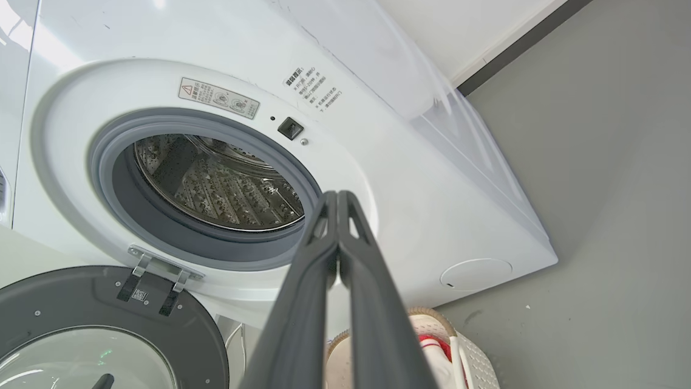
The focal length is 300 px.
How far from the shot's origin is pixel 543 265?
0.497 m

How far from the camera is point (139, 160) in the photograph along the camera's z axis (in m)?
0.493

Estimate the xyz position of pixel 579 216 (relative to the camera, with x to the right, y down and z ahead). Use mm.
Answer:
(402, 38, 522)

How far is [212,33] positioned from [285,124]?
0.114m

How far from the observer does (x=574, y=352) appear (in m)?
0.440

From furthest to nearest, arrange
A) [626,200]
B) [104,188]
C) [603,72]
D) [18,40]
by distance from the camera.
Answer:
[603,72], [626,200], [104,188], [18,40]

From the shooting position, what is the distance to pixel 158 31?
9.63 inches

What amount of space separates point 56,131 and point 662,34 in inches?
39.81

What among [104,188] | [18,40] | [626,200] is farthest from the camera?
[626,200]

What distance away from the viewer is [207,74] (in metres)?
0.289

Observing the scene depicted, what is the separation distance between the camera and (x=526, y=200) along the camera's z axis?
0.591 metres

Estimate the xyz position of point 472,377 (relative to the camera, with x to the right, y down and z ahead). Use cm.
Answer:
(16.8, 24.3, 40.6)

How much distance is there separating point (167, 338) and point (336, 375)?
321 millimetres

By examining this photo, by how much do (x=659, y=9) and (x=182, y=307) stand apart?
1.107 m

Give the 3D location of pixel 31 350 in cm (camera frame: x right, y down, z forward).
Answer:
(-46.1, 23.1, 40.6)

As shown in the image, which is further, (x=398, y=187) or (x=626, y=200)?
(x=626, y=200)

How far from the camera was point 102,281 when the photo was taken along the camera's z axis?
1.595 ft

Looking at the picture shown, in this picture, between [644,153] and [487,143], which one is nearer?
[644,153]

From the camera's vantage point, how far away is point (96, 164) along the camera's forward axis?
38.4 centimetres

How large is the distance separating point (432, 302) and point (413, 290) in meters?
0.066

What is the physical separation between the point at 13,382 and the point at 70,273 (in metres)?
0.161

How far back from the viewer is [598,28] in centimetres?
66.9
